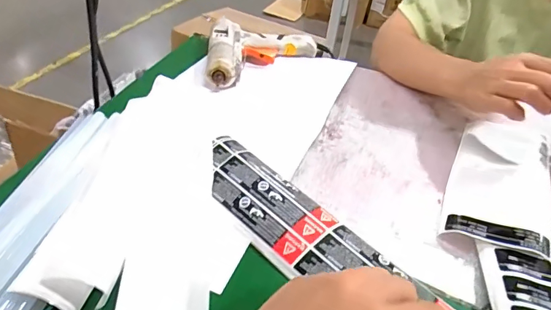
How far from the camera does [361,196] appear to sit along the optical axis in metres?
0.427

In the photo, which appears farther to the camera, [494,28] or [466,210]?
[494,28]

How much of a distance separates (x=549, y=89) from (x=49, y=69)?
7.259ft

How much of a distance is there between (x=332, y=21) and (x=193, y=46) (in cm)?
122.3

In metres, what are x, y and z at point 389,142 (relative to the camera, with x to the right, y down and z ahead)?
(0.131, -0.014, 0.510)

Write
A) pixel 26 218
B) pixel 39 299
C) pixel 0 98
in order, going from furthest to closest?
pixel 0 98 > pixel 26 218 > pixel 39 299

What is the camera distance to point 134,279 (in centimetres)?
32.8

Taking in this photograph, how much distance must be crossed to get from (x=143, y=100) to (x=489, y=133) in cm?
40.1

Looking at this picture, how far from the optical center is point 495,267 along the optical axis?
0.361 metres

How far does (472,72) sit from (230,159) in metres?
0.288

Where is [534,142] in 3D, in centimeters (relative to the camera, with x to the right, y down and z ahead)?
(29.5, -1.5, 50.7)

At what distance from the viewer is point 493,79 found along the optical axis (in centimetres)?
46.0

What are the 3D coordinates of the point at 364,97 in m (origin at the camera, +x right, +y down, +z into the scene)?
(0.117, -0.075, 0.580)

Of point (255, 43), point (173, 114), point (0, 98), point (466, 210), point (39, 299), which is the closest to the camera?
point (39, 299)

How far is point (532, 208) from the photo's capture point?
0.420 m

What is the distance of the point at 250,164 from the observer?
1.398ft

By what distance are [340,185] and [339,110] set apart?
14.5cm

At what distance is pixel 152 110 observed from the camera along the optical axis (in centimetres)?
47.2

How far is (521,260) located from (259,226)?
0.218m

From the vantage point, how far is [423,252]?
386 mm

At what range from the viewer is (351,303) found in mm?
214

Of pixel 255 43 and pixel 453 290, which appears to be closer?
pixel 453 290

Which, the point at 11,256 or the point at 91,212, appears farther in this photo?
the point at 91,212
